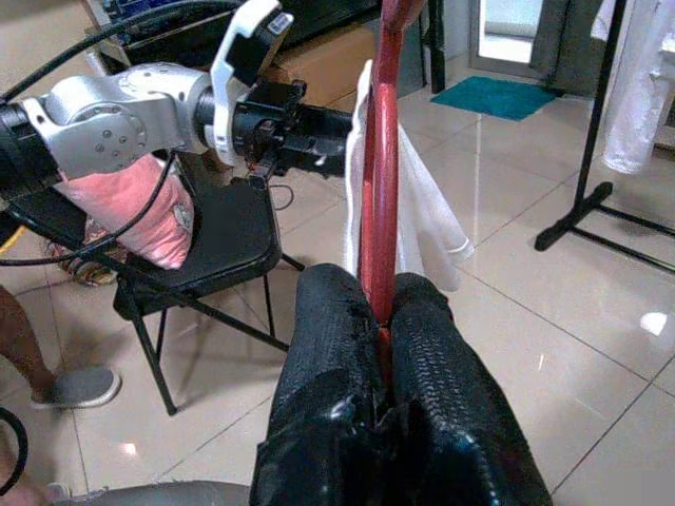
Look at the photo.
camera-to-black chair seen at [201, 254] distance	89.5 centimetres
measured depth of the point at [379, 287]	7.9 centimetres
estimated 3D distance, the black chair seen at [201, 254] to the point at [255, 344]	33.7 centimetres
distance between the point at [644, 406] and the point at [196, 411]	96.3 centimetres
